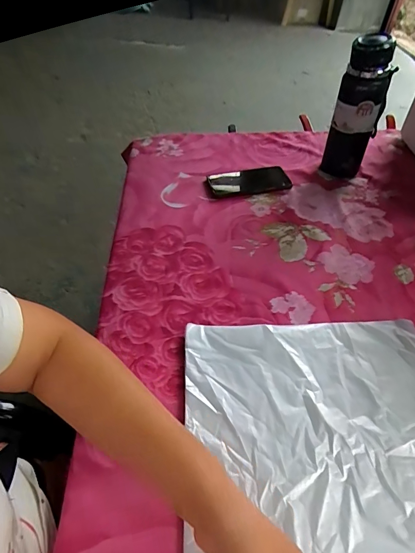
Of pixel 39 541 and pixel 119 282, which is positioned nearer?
pixel 39 541

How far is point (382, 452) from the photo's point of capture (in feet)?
1.245

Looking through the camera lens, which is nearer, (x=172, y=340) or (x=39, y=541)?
(x=39, y=541)

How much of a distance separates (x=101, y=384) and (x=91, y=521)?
0.162 m

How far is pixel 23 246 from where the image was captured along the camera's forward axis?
143.9cm

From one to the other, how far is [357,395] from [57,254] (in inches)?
48.49

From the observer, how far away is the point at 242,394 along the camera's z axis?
425 mm

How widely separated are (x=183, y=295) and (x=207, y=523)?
30.9 centimetres

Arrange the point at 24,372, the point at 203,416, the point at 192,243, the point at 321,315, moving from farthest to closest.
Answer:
the point at 192,243 > the point at 321,315 > the point at 203,416 > the point at 24,372

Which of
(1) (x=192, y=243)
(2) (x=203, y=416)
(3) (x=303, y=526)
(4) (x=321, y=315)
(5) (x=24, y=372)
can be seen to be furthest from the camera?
(1) (x=192, y=243)

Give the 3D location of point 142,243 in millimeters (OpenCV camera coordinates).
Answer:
(-110, -55, 598)

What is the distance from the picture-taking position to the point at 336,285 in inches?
21.34

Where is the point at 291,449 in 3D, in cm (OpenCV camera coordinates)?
(9.0, 18.6, 38.1)

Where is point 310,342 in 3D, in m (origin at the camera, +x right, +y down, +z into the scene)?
(0.137, 0.087, 0.471)

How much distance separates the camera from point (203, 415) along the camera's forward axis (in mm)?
405

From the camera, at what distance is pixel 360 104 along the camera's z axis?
0.607m

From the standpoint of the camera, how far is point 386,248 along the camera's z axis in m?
0.591

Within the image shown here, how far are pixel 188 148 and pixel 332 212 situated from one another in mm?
338

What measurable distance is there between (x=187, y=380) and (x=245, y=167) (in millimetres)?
490

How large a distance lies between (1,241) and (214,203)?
1.186 metres

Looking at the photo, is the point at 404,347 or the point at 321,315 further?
the point at 321,315

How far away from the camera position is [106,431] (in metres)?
0.297

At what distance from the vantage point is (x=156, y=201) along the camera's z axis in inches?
26.11
